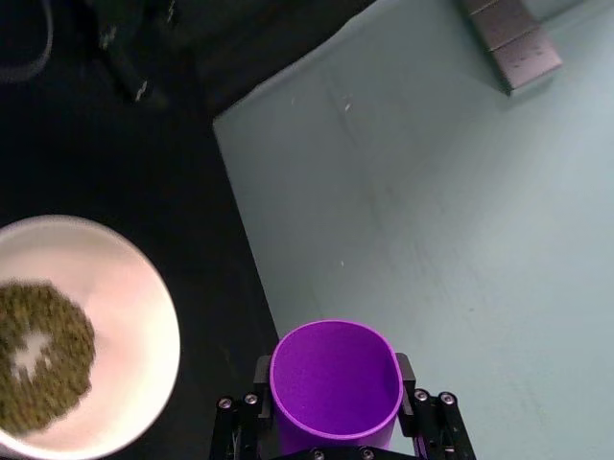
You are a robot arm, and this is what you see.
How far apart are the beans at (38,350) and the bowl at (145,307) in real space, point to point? Roughly 6.7 cm
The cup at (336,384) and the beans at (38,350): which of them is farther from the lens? The beans
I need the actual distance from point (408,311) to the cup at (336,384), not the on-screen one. Roughly 61.6 cm
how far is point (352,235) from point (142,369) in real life Roughly 59.7 cm
